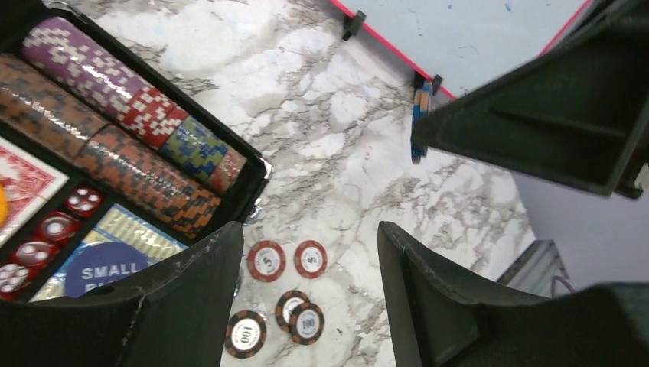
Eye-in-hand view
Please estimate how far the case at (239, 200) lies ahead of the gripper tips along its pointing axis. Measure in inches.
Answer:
3.5 inches
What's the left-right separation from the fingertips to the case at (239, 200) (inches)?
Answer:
2.6 inches to the left
